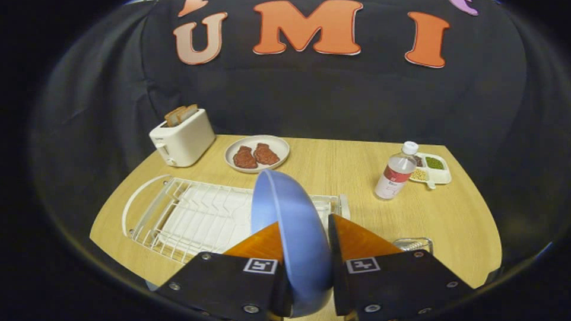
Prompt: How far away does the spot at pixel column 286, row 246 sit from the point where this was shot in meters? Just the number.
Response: 0.088

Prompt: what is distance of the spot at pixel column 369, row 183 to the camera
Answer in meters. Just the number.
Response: 0.462

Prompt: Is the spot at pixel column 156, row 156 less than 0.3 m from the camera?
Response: nope

